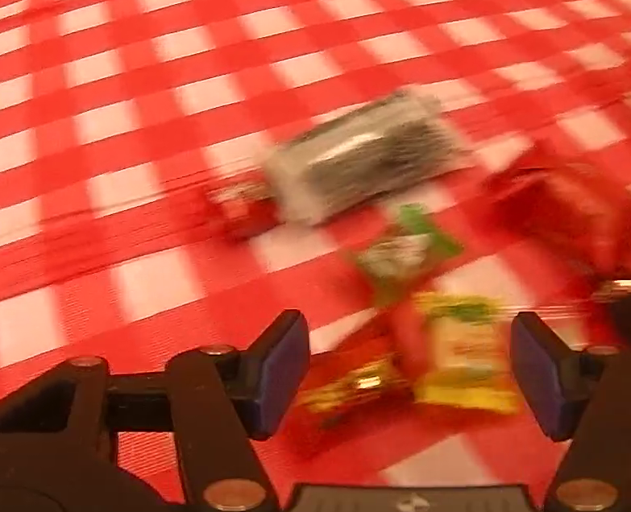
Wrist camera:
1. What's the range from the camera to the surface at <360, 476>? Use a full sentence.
The range from the camera to the surface at <360, 476> is 0.173 metres.
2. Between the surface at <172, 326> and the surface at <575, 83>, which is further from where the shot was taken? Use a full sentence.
Checking the surface at <575, 83> against the surface at <172, 326>, the farther from the camera turns out to be the surface at <575, 83>.
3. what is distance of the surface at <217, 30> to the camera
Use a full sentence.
Looking through the camera, the surface at <217, 30> is about 0.328 metres away.
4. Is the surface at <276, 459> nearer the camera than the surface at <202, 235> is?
yep
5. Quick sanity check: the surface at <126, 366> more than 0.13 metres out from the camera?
yep
